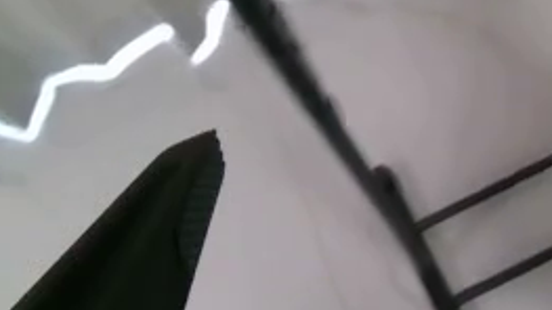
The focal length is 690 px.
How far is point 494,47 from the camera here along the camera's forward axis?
124.0 cm

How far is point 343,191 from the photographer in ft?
4.000

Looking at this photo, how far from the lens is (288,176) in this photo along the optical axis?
1.277 meters

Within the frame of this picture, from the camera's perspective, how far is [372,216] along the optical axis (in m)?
1.176

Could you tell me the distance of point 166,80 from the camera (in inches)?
58.29

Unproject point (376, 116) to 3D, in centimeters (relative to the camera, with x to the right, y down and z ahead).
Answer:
(19.2, -7.2, 126.4)

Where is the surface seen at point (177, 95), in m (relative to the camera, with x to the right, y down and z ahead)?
(-0.186, -0.119, 1.456)

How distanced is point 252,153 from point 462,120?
401 millimetres

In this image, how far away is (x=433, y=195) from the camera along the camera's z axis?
114.6 centimetres

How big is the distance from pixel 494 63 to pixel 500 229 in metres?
0.333

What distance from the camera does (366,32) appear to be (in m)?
1.363

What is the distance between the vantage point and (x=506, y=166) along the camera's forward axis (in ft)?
3.677

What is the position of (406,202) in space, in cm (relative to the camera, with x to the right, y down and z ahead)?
(22.7, 8.2, 115.8)

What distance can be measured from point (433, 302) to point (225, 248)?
1.313ft

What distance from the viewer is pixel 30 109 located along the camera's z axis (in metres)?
1.531
